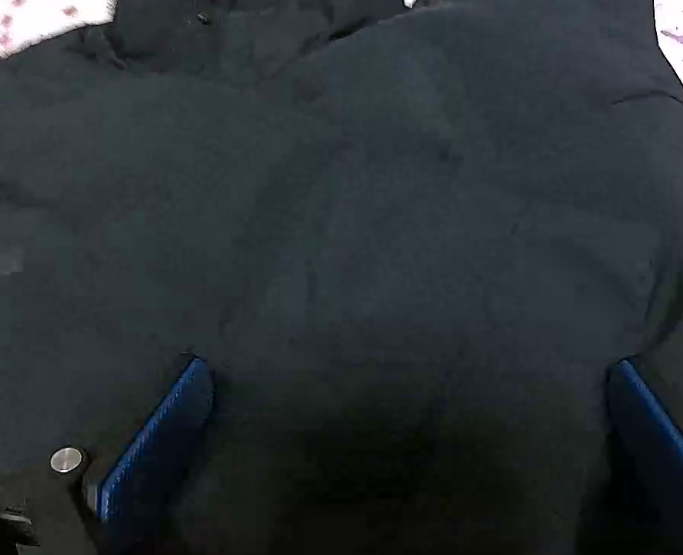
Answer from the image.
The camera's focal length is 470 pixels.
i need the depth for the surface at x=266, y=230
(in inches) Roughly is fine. 6 in
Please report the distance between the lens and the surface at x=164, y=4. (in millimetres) 286 mm
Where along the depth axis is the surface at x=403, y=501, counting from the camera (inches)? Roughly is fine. 4 in
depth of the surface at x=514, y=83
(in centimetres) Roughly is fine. 15 cm
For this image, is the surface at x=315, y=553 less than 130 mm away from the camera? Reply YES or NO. YES
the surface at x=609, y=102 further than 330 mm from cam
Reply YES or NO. NO
